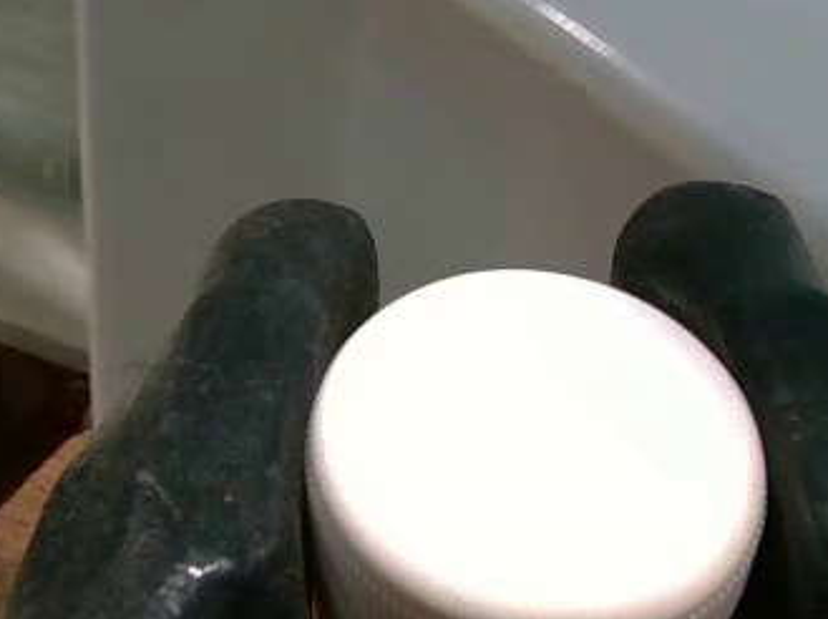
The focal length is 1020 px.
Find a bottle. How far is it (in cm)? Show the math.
Position in the image: (529, 539)
Edge pixels: (309, 448), (741, 592)
Size in pixels = sqrt((741 - 309)^2 + (592 - 448)^2) = 455 px
Actual size ≈ 2.7 cm
Distance from the camera = focal length * actual size / size in pixels = 1020 * 2.7 / 455 = 6.1 cm
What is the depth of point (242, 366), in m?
0.07
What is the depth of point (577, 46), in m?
0.14
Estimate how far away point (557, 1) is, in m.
0.15
